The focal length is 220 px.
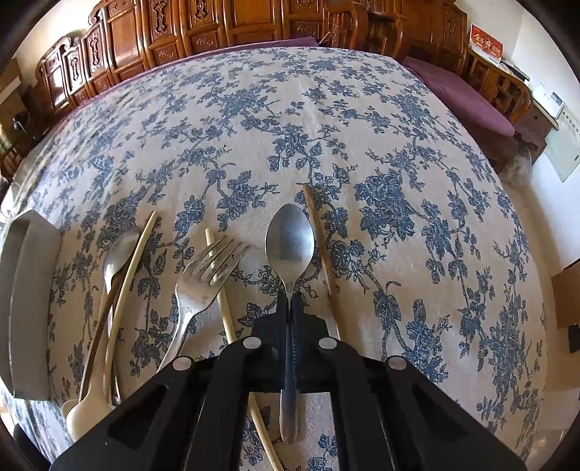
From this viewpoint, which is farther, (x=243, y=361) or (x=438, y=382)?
(x=438, y=382)

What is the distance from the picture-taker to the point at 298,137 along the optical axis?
0.643 feet

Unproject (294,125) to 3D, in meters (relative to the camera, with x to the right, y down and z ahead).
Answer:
(0.006, -0.121, 0.205)

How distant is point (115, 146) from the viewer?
21.7 cm

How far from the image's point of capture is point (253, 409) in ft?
0.331

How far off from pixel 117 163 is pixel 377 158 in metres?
0.291

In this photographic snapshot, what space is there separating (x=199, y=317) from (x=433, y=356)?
0.510 ft

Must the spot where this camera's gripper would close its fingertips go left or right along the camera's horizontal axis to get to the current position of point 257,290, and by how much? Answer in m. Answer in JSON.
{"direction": "left", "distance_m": 0.020}

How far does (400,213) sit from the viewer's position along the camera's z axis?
15.7 cm

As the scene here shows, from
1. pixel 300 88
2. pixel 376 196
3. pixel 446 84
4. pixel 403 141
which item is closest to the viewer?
pixel 376 196

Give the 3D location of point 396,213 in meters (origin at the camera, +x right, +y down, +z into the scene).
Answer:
(0.083, -0.024, 0.157)

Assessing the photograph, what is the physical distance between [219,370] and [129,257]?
0.396ft

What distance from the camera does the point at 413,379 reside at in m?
0.056

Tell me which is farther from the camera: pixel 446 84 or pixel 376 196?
pixel 446 84

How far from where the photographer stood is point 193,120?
0.726 ft

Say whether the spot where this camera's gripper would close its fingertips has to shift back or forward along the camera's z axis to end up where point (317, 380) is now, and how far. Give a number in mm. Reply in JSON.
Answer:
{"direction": "back", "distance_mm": 62}

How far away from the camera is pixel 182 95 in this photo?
0.262 metres

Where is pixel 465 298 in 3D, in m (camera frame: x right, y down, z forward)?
(0.133, 0.041, 0.125)

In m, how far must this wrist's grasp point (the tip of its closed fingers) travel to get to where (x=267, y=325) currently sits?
0.037

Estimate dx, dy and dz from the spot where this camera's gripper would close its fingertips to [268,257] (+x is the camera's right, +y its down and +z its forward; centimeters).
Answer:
(-1.3, -2.9, 0.3)

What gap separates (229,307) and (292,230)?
0.201ft

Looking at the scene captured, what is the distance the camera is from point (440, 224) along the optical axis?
0.152 meters

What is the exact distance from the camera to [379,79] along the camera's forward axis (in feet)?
0.903

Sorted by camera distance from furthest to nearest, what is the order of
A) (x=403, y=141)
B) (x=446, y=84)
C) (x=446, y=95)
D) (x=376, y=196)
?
1. (x=446, y=84)
2. (x=446, y=95)
3. (x=403, y=141)
4. (x=376, y=196)

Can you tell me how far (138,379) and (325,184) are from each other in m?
0.201

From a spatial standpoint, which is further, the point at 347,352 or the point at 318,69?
the point at 318,69

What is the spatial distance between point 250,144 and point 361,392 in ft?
0.673
